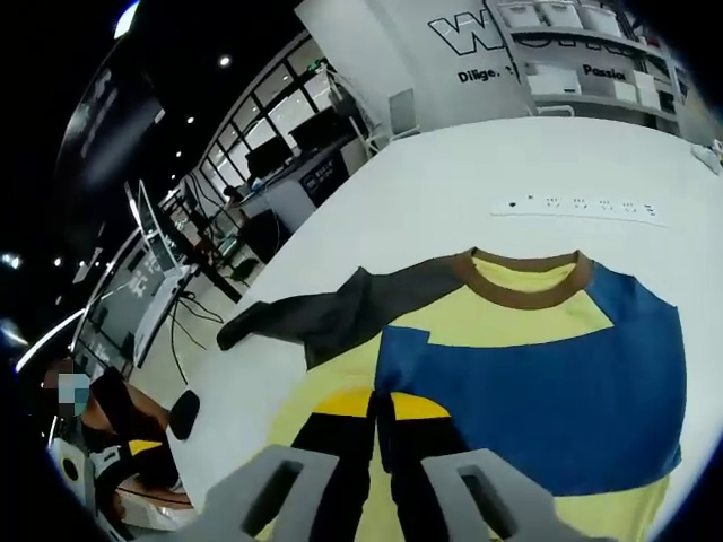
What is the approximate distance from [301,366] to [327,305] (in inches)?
2.99

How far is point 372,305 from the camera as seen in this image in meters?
0.237

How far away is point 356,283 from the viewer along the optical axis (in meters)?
0.269

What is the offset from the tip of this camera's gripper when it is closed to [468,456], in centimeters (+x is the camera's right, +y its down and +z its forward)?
(1.9, 0.0, -7.5)

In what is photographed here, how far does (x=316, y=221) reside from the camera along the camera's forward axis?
44.6 centimetres

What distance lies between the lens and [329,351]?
21.2 centimetres

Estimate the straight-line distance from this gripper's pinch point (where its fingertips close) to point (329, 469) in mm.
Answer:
80

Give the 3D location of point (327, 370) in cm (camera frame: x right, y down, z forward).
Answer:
(-3.6, 8.2, 19.6)

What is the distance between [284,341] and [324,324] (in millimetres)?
50

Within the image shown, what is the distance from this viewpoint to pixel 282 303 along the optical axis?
290 mm

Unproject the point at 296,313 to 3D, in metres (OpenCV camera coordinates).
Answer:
(-0.083, 0.041, 0.266)

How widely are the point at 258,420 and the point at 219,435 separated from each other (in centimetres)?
5.6

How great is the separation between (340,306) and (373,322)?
0.152 feet

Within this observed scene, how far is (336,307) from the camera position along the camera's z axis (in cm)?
25.2

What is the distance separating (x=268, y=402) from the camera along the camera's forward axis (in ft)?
0.609

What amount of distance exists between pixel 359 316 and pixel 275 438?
142 mm

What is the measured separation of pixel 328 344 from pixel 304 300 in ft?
0.260

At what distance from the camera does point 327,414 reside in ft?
0.272

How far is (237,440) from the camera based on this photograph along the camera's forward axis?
15.8 cm

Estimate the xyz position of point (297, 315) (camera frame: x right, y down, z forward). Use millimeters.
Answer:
(-81, 43, 263)
